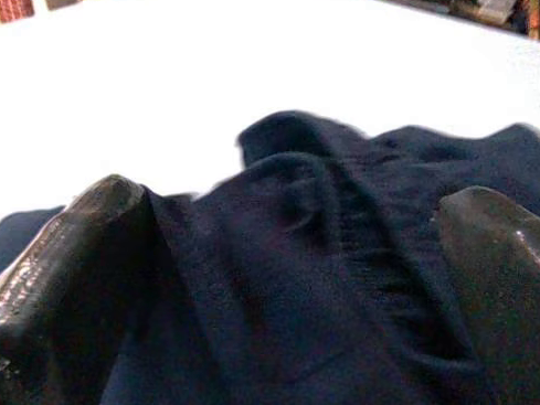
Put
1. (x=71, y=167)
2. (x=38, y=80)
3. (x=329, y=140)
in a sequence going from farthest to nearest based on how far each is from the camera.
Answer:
(x=38, y=80)
(x=71, y=167)
(x=329, y=140)

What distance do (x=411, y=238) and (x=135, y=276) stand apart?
7.3 centimetres

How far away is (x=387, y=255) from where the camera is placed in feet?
0.396

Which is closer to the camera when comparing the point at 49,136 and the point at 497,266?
the point at 497,266

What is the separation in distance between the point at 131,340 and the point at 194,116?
24.4cm

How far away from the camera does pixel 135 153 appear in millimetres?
275

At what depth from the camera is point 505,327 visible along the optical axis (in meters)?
0.076

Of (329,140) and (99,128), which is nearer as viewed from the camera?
(329,140)

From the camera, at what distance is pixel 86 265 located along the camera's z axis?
0.223ft

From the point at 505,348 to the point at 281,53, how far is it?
15.00 inches

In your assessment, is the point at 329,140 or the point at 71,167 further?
the point at 71,167

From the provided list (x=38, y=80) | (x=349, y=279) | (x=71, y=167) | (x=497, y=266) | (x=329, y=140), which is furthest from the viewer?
(x=38, y=80)

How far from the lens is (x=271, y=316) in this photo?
0.096 metres

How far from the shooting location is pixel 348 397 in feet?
0.294

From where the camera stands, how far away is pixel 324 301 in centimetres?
10.0

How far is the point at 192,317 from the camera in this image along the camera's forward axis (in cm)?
9.0

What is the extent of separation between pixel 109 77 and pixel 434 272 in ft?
1.009

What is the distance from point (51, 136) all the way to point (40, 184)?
4.9 cm

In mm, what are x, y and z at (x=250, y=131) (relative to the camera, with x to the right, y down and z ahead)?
(-8, -27, 168)

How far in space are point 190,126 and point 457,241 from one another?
0.240 metres

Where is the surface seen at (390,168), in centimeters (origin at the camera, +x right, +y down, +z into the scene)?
(4.2, -1.2, 15.8)

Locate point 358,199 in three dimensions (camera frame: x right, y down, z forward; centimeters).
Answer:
(2.6, -0.1, 13.4)

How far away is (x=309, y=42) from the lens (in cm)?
44.8
